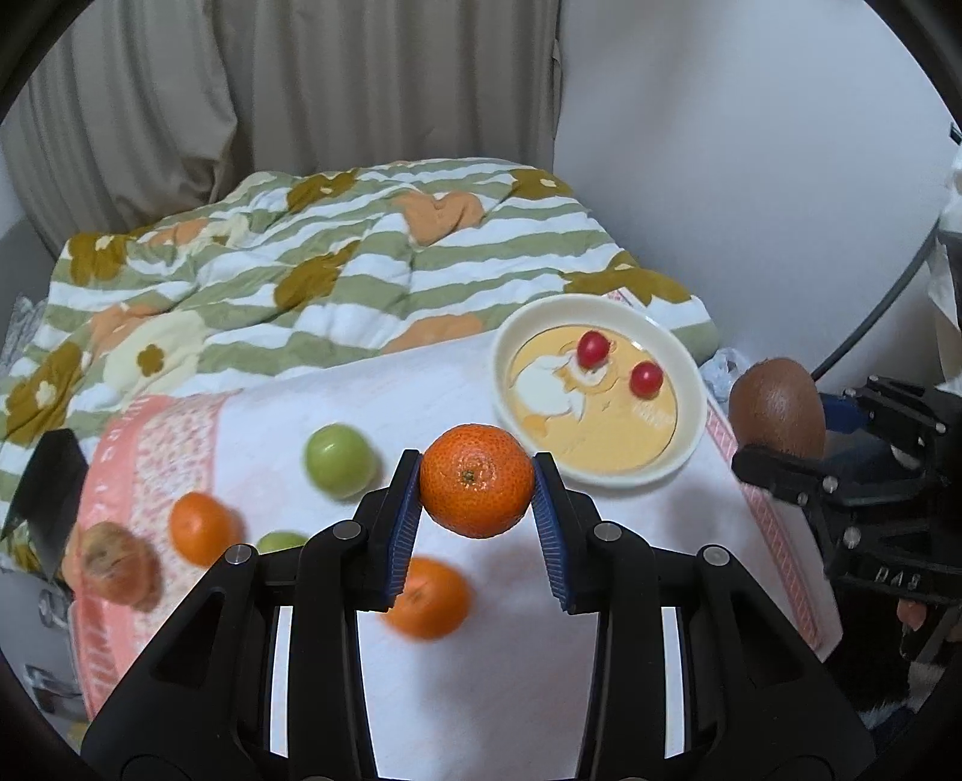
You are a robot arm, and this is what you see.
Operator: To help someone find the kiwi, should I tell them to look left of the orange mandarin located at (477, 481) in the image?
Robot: no
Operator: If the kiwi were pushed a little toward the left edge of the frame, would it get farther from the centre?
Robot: no
